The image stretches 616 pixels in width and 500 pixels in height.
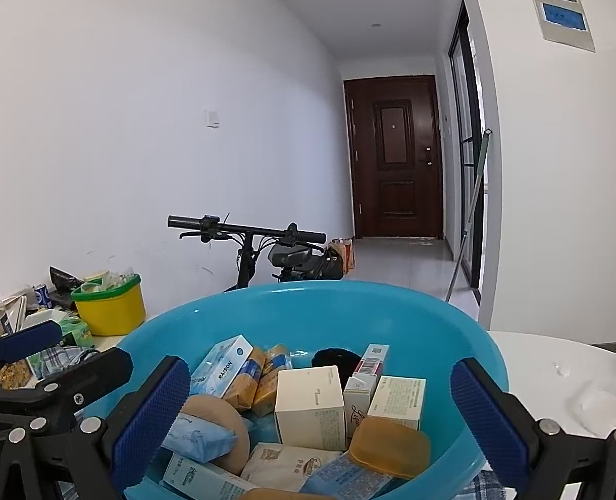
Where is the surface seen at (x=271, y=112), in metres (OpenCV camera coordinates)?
(-0.233, -0.870, 1.814)

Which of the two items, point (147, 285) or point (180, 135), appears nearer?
point (147, 285)

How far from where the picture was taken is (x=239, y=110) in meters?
1.478

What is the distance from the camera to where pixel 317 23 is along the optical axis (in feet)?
7.715

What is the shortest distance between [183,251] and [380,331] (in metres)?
0.994

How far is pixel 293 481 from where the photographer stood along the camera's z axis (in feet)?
0.584

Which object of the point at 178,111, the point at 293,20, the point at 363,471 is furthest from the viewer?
the point at 293,20

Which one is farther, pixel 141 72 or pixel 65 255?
pixel 141 72

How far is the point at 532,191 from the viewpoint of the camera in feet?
3.605

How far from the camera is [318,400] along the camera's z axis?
0.228 meters

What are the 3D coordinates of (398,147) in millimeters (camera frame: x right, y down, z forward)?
(1120, -1301, 3625)

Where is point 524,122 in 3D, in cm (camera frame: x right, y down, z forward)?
(94.2, -58.0, 103.6)

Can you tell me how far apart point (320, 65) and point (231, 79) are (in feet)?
5.689

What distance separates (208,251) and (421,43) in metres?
3.219

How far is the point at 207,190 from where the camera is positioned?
1288 millimetres

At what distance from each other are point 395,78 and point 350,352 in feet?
13.006

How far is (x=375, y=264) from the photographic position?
3.218 m

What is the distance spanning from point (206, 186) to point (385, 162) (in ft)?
9.697

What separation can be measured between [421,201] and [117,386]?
3950 mm

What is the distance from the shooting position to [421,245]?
12.055 feet

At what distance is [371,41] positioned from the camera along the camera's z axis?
281.2 centimetres

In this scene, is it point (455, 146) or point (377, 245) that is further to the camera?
point (377, 245)

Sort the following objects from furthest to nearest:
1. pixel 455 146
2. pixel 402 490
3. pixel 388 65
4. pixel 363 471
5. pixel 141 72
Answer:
pixel 388 65
pixel 455 146
pixel 141 72
pixel 363 471
pixel 402 490
